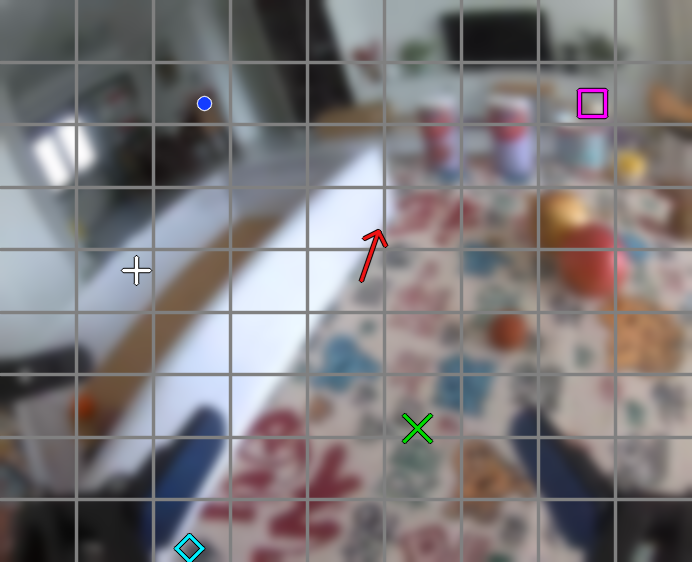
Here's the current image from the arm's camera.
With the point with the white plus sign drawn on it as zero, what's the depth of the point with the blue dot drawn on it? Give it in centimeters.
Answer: 310.7
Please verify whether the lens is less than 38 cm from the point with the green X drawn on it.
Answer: yes
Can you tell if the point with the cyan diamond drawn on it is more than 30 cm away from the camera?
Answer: no
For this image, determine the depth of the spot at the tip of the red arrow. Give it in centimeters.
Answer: 42.0
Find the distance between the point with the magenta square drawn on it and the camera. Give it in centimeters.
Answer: 33.0
